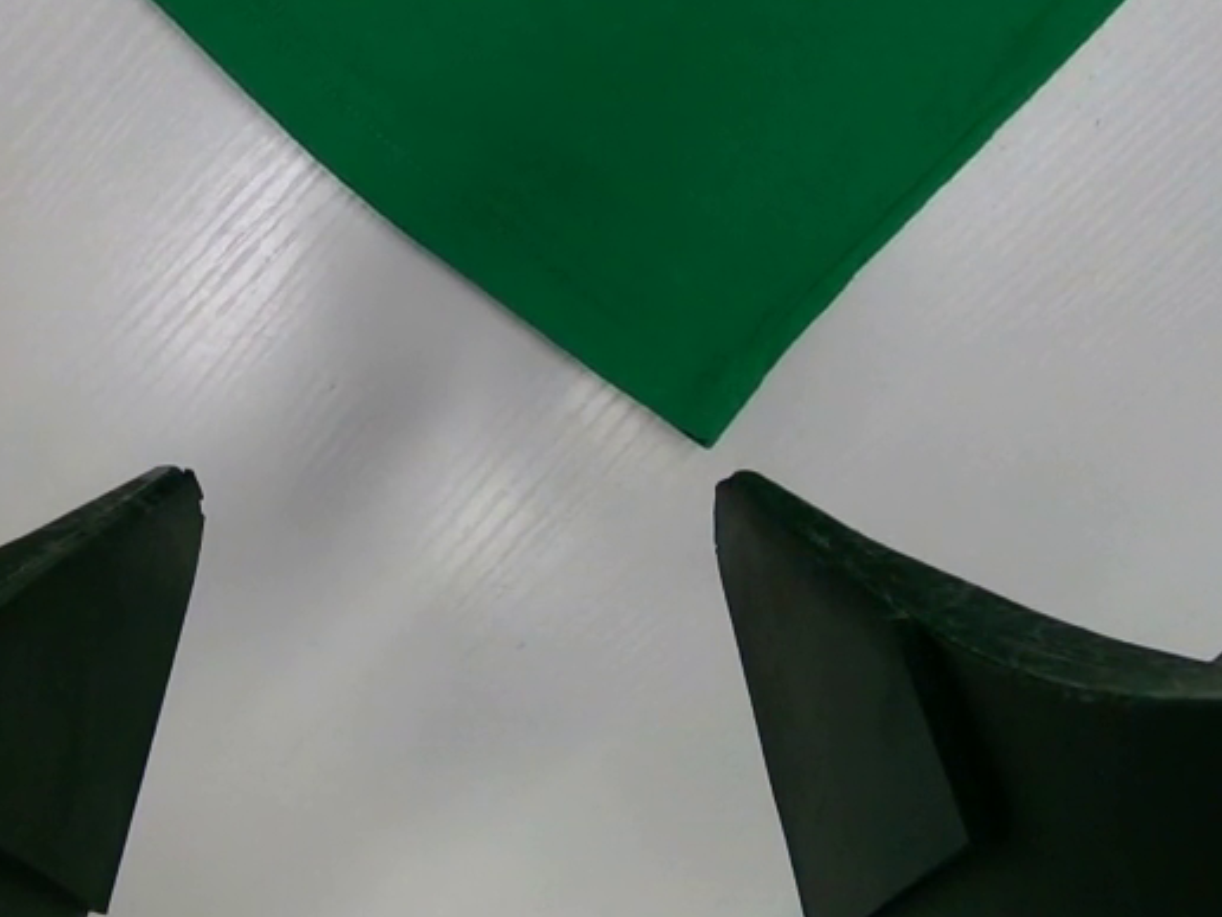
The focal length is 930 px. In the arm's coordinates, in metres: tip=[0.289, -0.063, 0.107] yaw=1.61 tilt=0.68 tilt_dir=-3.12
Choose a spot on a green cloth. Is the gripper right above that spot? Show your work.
Green cloth: at (647, 58)
Going straight down, the gripper lands at: (466, 366)
Error right in the picture: about 0.045 m
Error up in the picture: about 0.077 m
Picture right, in the arm's axes = (cos(yaw), sin(yaw)) = (cos(1.61), sin(1.61)) = (-0.039, 0.999)
Picture up, in the arm's axes = (-sin(yaw), cos(yaw)) = (-0.999, -0.039)
Move = error right * picture right + error up * picture up = 0.045 * (-0.039, 0.999) + 0.077 * (-0.999, -0.039) = (-0.079, 0.042) m
Goal = tip + move = (0.289, -0.063) + (-0.079, 0.042) = (0.210, -0.021) m
Distance to move = sqrt((-0.079)^2 + 0.042^2) = 0.089 m
Lined up (within 0.02 m)? 0.089 >= 0.02, so no
